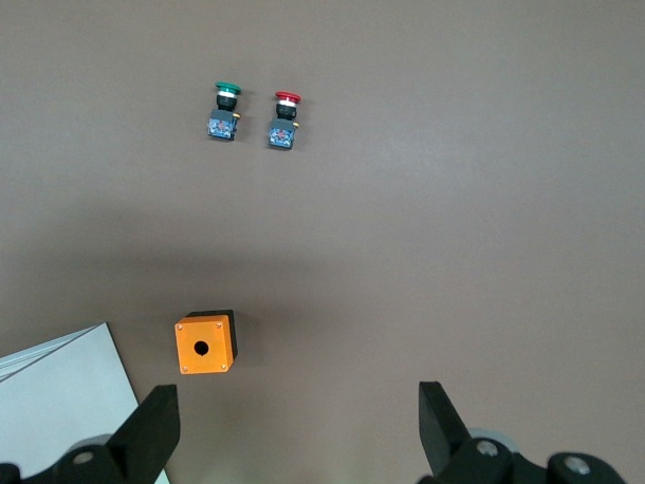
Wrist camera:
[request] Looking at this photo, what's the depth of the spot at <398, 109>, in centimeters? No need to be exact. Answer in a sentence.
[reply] In camera coordinates, the spot at <398, 109> has a depth of 61 centimeters.
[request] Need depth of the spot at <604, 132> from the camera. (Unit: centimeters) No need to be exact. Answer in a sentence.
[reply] In this image, the depth of the spot at <604, 132> is roughly 60 centimeters.
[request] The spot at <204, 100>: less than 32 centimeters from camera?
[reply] Nope
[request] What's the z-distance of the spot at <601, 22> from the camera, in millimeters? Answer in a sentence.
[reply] The range from the camera to the spot at <601, 22> is 584 millimeters.
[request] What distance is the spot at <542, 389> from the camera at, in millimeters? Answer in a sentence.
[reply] Looking through the camera, the spot at <542, 389> is about 653 millimeters away.
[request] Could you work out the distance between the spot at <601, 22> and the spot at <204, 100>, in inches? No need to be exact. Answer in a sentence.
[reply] The real-world distance between the spot at <601, 22> and the spot at <204, 100> is approximately 23 inches.
